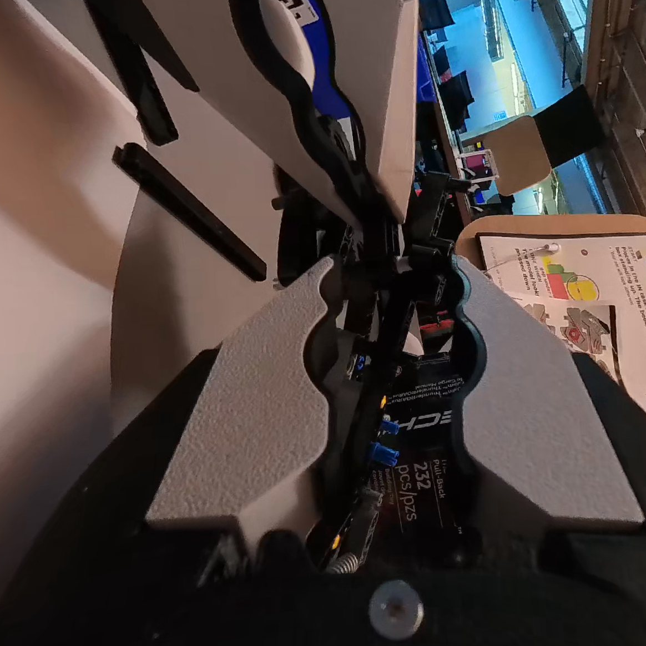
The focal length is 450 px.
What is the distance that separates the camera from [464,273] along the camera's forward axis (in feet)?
0.37

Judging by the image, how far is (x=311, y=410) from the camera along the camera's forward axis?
8.1 cm

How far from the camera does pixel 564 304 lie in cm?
34.5

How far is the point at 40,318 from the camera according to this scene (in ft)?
0.43

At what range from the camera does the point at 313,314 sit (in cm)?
10.4

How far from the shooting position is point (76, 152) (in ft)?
0.51

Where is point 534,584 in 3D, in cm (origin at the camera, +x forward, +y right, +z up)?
(5.0, 2.5, -3.0)

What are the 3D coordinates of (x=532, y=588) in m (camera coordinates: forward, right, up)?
(0.050, 0.025, -0.030)

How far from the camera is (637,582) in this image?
52 mm

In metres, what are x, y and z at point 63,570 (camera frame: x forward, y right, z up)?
(0.065, -0.031, -0.031)

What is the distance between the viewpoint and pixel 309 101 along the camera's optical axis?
5.16 inches

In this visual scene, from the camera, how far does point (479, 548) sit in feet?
0.66
